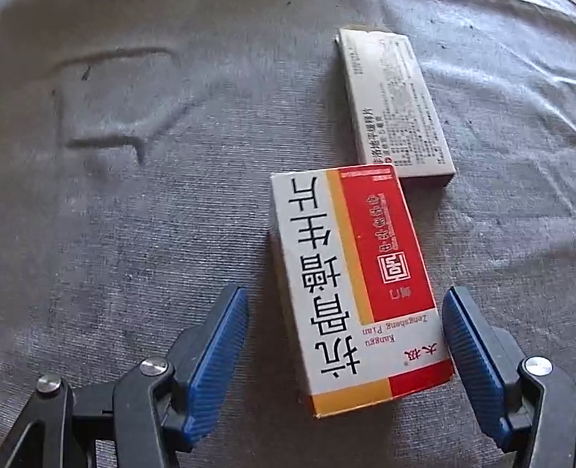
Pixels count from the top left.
Pixel (x=144, y=209) vs pixel (x=549, y=62): is the first one nearer the camera?
yes
Please tell me the depth of pixel (x=294, y=373) as seen from the camera.
~151mm
Find the distance between pixel (x=494, y=298) and the camera.
~165mm
What's farther from the viewpoint: pixel (x=117, y=99) or pixel (x=436, y=388)?
pixel (x=117, y=99)
What's the depth of pixel (x=101, y=462) in this frame?
~129mm
If I drew a straight line from pixel (x=436, y=388) to pixel (x=117, y=99), how long would it be?
~226mm
